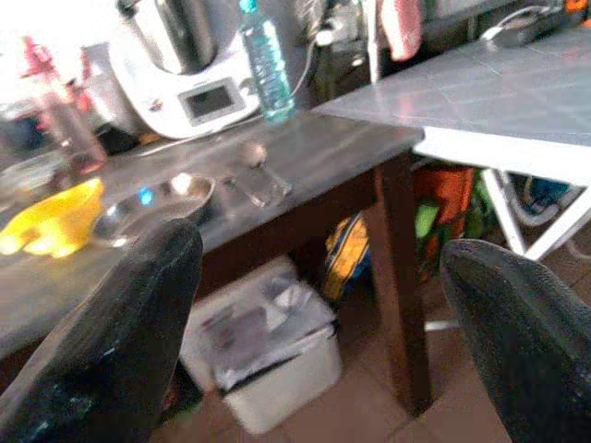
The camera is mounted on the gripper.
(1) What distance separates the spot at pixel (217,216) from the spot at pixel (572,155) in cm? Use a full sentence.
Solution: distance from the spot at pixel (217,216) to the spot at pixel (572,155) is roughly 40 cm
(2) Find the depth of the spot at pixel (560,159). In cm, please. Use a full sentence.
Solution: Relative to the camera, the spot at pixel (560,159) sits at a depth of 40 cm.
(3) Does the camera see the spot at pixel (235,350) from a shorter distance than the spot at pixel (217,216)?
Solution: No
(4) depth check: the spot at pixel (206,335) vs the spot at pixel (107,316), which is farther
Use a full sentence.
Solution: Comparing the spot at pixel (206,335) with the spot at pixel (107,316), the object at greater depth is the spot at pixel (206,335).
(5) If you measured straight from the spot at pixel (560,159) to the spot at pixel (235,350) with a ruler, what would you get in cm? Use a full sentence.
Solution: Between the spot at pixel (560,159) and the spot at pixel (235,350), the distance is 74 cm.
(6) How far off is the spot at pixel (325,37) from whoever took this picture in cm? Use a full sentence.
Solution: The scene depth at the spot at pixel (325,37) is 90 cm.
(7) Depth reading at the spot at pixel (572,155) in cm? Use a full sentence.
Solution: From the viewpoint of this photo, the spot at pixel (572,155) is 39 cm away.
